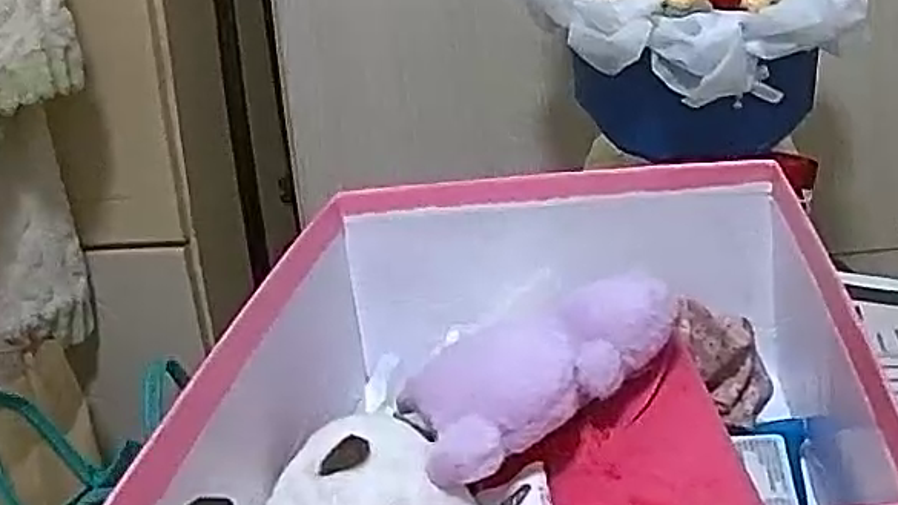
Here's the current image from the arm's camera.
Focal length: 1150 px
Measuring in pixels up from the bottom edge of the photo, is the white plush at (361, 476) at a lesser height than the purple plush at (515, 379)?
=> yes
If you numbered the purple plush at (515, 379) and the white plush at (361, 476) from left to right, which would get number 1: the purple plush at (515, 379) or the white plush at (361, 476)?
=> the white plush
From the camera's spot, on which side of the white plush at (361, 476) should I tell someone to look for the purple plush at (515, 379), left or right?
=> right
